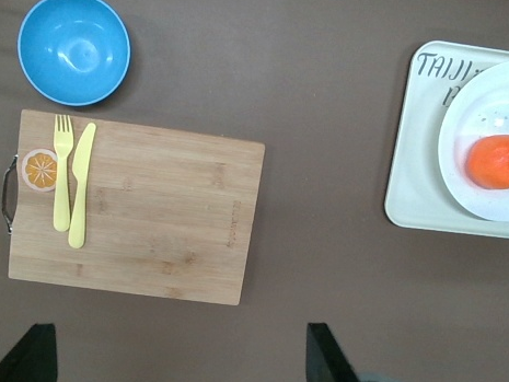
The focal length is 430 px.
the cutting board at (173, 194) fingertip range (millimeters) = 428
